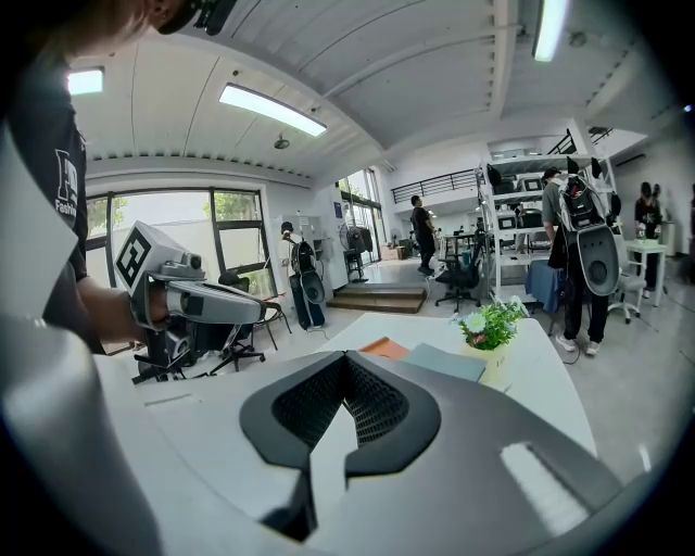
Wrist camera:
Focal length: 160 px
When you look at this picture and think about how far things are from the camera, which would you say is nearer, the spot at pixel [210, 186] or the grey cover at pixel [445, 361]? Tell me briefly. The grey cover at pixel [445, 361], it seems.
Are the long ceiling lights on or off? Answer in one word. On
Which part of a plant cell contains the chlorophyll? The chloroplasts
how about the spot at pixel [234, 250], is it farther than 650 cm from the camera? No
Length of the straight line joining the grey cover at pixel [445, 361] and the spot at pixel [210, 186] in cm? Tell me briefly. ~353 cm
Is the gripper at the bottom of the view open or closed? The gripper is open, with a gap between its two jaws.
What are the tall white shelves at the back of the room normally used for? They are normally used for storing and organising equipment and other items.
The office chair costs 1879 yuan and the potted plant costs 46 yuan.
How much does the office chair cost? The office chair costs 1879 yuan.
